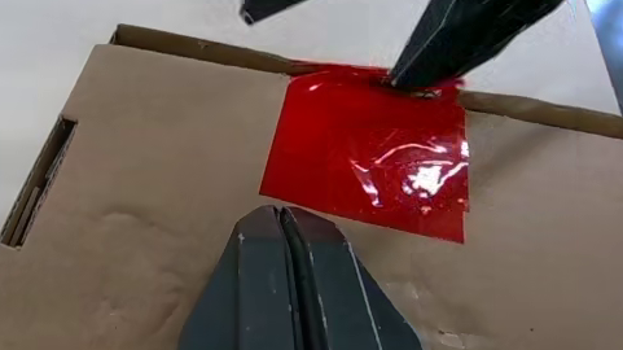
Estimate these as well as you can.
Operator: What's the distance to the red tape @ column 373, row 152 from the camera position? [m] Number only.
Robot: 0.115
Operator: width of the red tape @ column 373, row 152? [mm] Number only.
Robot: 44
